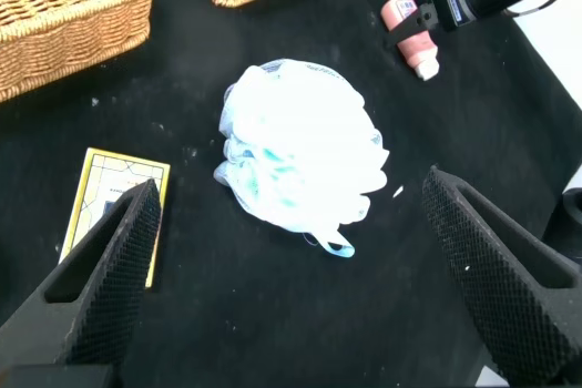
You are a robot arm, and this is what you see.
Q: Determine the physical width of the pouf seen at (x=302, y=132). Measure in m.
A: Approximately 0.150 metres
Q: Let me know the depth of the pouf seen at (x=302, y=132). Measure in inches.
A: Approximately 10.2 inches
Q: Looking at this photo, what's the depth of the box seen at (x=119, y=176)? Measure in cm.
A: Approximately 27.2 centimetres
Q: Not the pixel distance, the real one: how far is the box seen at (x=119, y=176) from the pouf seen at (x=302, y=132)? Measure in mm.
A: Approximately 142 millimetres
